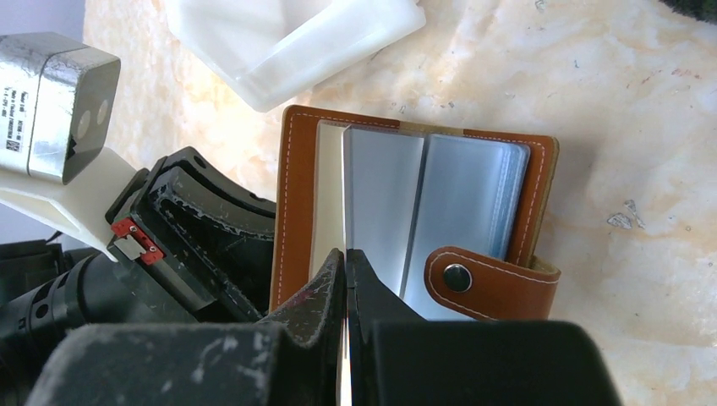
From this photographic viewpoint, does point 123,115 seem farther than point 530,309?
Yes

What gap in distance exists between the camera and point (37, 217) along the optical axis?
120 millimetres

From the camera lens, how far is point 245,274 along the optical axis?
0.170 m

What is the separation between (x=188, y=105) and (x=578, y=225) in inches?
13.17

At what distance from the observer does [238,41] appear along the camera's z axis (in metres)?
0.215

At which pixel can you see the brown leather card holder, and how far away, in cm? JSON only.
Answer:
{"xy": [296, 182], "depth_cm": 15.9}

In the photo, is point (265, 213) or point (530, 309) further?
point (265, 213)

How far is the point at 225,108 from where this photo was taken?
1.007 ft

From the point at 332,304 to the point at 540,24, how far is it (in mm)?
148

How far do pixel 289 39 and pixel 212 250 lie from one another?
0.114 metres

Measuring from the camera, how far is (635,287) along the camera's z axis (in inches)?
5.62

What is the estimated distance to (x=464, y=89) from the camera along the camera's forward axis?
0.179 metres

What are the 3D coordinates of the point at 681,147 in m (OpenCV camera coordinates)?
(0.117, -0.021, 0.131)

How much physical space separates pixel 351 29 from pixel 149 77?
31.7cm

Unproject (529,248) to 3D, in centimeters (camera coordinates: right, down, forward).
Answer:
(6.3, 1.6, 13.3)

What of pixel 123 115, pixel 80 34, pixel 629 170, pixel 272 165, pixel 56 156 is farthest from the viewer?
pixel 80 34

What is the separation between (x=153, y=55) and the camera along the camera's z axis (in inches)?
15.01

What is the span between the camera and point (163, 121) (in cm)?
37.7
